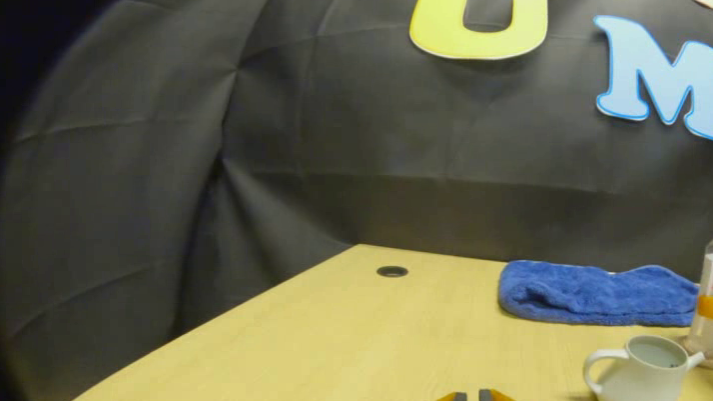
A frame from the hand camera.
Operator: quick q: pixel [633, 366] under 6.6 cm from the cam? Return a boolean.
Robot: false
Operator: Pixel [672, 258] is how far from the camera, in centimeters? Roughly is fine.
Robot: about 44 cm
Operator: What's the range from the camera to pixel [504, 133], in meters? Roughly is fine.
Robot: about 0.59 m
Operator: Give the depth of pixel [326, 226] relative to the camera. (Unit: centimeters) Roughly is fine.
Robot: about 77 cm
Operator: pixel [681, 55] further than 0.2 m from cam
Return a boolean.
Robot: true
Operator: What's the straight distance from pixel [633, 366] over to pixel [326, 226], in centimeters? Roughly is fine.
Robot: about 70 cm
